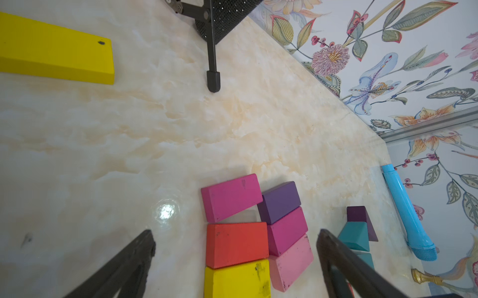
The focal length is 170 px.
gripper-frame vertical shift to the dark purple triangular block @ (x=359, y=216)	6 in down
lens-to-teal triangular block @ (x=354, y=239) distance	10 in
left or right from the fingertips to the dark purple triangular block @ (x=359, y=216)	right
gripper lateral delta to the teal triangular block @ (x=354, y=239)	7 in to the right
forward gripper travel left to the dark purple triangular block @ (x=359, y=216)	6 in
